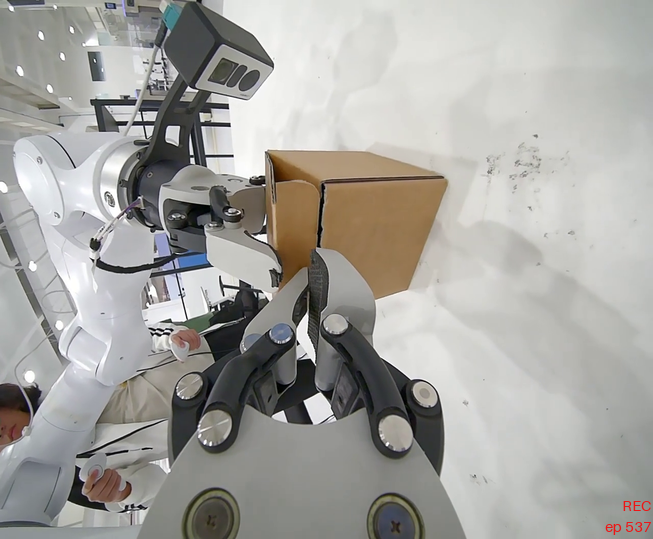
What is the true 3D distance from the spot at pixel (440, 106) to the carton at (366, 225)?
Around 8.0 centimetres.
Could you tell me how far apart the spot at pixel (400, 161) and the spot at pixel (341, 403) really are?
About 15.0 centimetres, straight-line.
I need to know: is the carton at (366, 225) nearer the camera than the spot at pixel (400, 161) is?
Yes.
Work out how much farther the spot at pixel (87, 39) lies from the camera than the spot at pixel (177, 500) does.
The spot at pixel (87, 39) is farther by 343.0 centimetres.
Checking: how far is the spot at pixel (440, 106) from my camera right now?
12.9 centimetres, roughly.
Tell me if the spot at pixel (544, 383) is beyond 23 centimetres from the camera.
No.
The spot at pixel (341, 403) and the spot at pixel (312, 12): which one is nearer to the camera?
Pretty sure it's the spot at pixel (341, 403).
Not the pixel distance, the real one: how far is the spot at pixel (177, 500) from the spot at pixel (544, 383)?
Looks like 15.0 centimetres.
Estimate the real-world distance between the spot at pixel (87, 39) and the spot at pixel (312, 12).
It comes to 582.1 centimetres.
